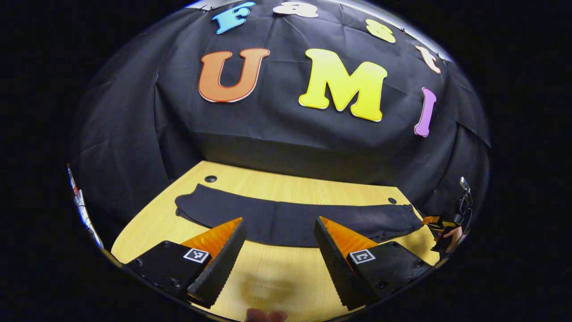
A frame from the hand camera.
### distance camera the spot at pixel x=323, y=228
About 5in from the camera.

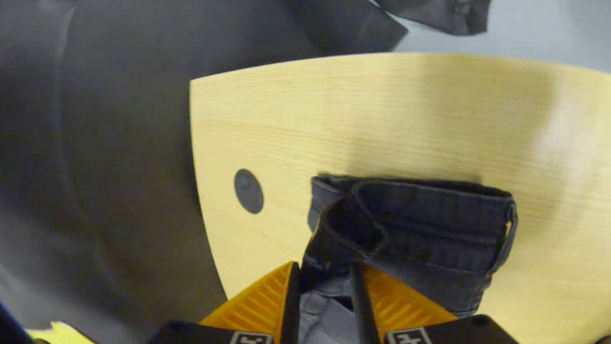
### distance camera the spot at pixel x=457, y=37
About 23in from the camera.

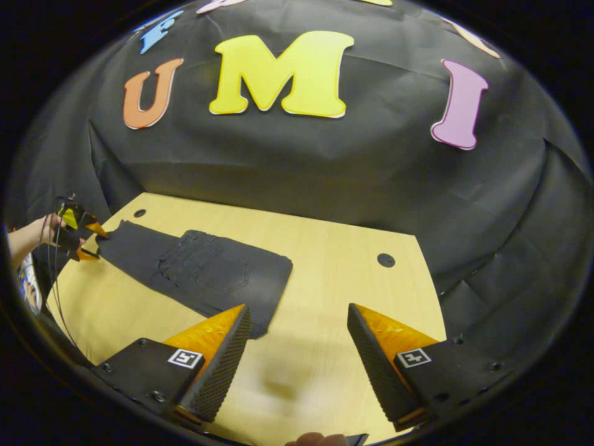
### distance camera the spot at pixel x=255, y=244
About 21in from the camera.

